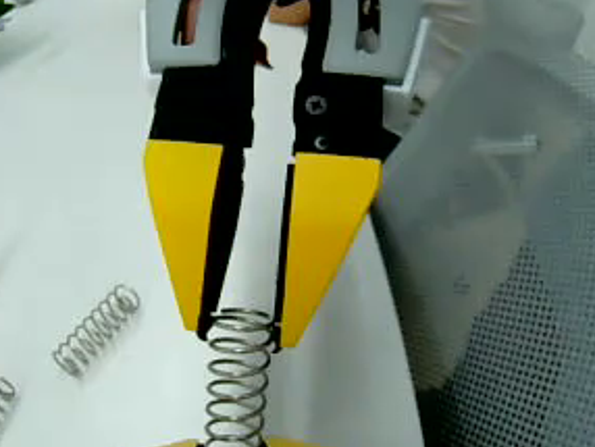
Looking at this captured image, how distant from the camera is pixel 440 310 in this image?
246 mm

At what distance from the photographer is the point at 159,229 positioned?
0.10 metres

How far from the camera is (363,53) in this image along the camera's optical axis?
11.1cm

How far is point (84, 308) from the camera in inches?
8.24

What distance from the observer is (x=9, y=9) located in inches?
19.34

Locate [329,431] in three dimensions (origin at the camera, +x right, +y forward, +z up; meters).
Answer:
(0.017, 0.177, -0.089)

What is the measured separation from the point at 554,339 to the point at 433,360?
70 mm

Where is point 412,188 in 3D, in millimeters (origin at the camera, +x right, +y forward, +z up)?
(80, 296, 24)

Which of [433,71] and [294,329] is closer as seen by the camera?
[294,329]

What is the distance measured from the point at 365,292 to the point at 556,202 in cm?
12.0

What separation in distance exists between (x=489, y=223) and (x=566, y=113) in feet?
0.26

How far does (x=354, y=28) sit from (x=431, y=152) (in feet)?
0.63

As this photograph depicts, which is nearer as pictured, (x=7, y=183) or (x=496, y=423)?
(x=496, y=423)

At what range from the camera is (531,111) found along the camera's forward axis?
231mm

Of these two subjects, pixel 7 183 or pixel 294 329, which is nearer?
pixel 294 329

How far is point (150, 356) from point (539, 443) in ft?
0.65

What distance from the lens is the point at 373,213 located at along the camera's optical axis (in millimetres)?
318

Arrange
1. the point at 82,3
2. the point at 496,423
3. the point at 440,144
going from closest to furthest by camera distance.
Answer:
the point at 496,423, the point at 440,144, the point at 82,3

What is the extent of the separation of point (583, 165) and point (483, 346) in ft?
0.36

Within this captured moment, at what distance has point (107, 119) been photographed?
1.253ft

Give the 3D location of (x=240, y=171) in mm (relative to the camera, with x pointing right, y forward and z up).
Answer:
(-15, 119, 14)

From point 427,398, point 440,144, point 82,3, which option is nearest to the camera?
point 427,398

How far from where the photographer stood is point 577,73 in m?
0.21
